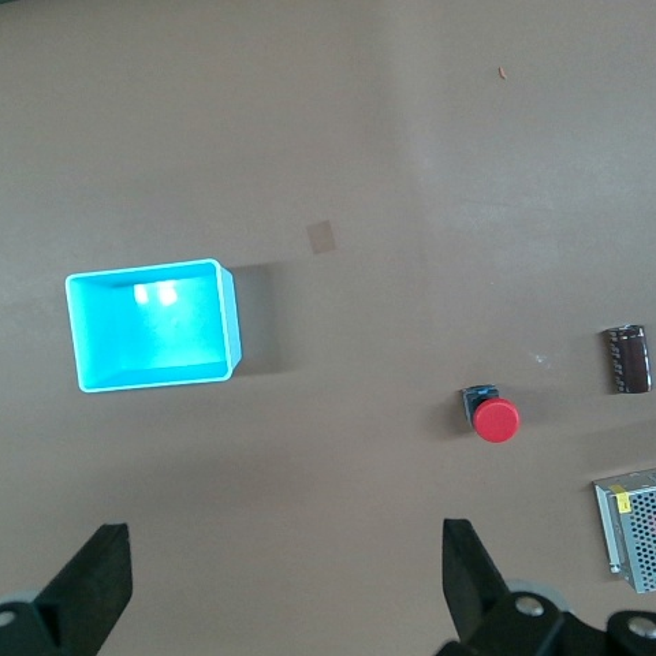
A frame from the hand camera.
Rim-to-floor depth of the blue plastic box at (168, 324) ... 7cm
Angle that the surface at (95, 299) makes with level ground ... 83°
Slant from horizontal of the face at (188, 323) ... 0°
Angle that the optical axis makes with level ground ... 85°
